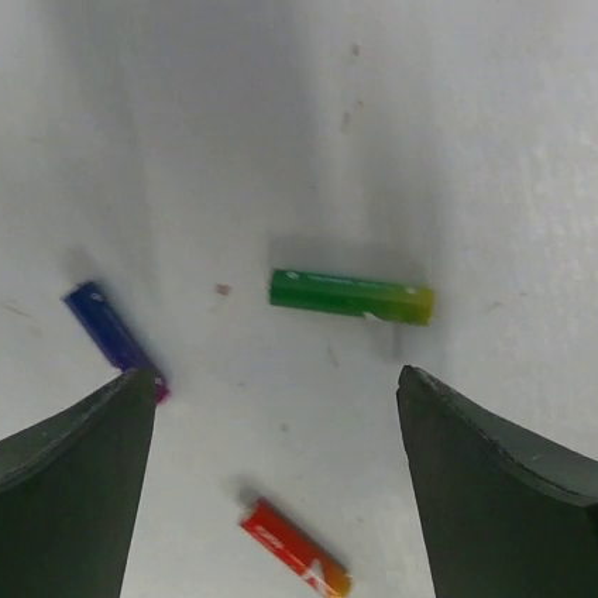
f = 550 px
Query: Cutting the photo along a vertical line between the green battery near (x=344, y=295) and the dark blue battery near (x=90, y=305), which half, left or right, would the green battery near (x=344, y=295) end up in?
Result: right
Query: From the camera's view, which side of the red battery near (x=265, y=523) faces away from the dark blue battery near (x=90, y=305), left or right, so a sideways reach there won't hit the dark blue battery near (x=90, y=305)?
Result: right
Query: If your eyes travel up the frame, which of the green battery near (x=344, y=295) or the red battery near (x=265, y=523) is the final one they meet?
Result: the green battery
